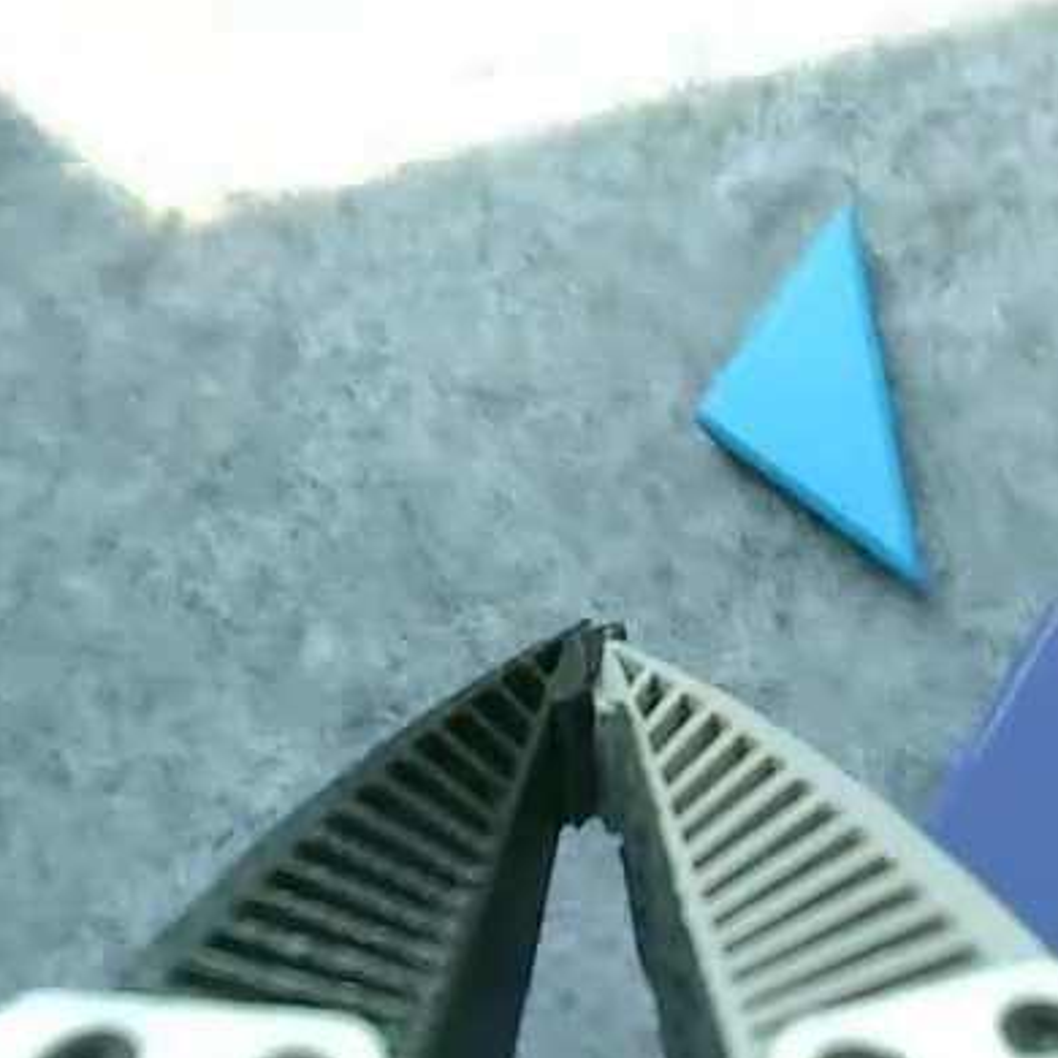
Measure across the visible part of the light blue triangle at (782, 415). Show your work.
True size: about 2.3 cm
Edge pixels: (706, 430), (893, 394)
Size in the image = sqrt((893 - 706)^2 + (430 - 394)^2) = 190 px
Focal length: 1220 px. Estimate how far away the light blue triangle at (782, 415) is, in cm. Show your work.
Distance from the camera = focal length * true size / size in the image = 1220 * 2.3 / 190 = 14.8 cm
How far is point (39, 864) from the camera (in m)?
0.176
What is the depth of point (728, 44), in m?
0.171
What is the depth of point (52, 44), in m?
0.202
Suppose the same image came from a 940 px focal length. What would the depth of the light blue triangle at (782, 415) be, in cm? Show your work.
Distance from the camera = focal length * true size / size in the image = 940 * 2.3 / 190 = 11.4 cm
